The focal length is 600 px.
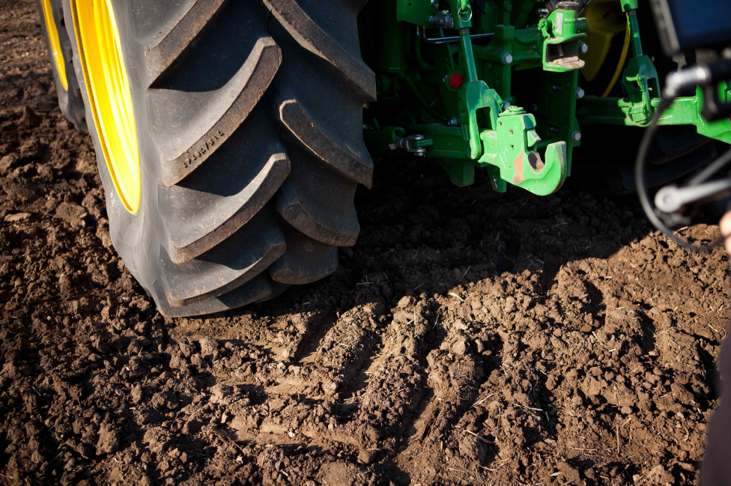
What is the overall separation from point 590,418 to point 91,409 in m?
1.57

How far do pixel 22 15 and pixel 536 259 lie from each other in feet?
19.4

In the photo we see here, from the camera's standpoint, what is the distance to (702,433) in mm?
1816

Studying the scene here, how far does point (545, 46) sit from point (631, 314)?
105 cm

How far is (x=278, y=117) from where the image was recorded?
175 centimetres

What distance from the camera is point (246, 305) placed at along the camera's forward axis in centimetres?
237

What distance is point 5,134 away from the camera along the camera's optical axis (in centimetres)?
372

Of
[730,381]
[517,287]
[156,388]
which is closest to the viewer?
[730,381]

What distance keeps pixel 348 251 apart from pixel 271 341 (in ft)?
1.96

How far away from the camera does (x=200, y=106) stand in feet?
5.66

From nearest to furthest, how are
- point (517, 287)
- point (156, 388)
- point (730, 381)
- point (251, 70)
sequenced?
1. point (730, 381)
2. point (251, 70)
3. point (156, 388)
4. point (517, 287)

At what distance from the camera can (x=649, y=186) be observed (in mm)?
2803

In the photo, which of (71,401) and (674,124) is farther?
(674,124)

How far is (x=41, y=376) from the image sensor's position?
2.04m

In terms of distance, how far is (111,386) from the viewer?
201 cm

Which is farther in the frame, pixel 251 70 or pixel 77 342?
pixel 77 342

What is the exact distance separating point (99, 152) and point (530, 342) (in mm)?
2017

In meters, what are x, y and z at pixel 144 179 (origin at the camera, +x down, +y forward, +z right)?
(-0.22, 2.07, -0.76)

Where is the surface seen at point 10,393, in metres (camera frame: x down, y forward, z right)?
(0.49, 1.96, -1.16)

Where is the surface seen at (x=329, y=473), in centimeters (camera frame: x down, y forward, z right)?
(64, 168, -10)

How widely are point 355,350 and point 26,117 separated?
3001 mm

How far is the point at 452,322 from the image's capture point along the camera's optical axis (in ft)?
7.46

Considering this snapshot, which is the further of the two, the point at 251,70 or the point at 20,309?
the point at 20,309
